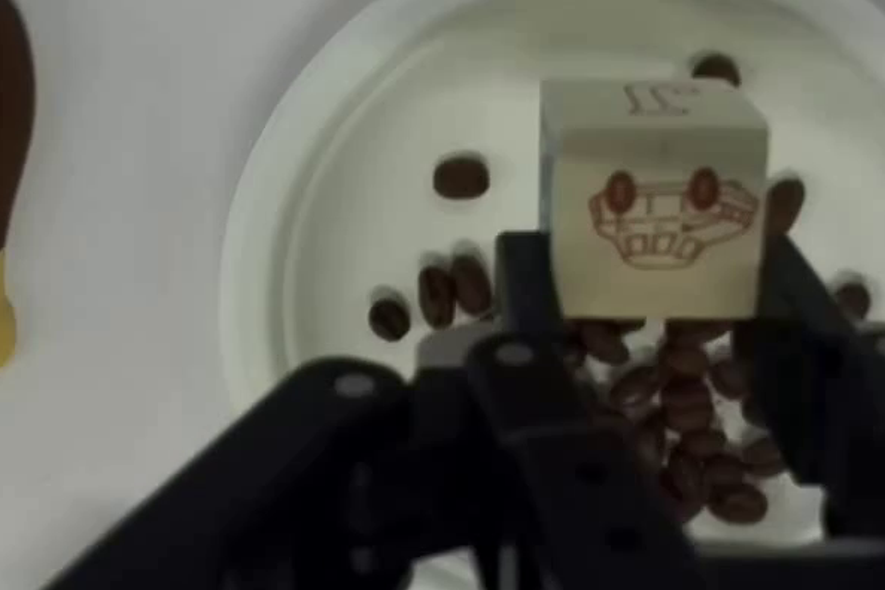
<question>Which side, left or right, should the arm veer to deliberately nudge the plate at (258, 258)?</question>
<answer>left</answer>
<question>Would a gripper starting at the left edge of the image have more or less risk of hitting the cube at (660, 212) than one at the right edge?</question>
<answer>less</answer>
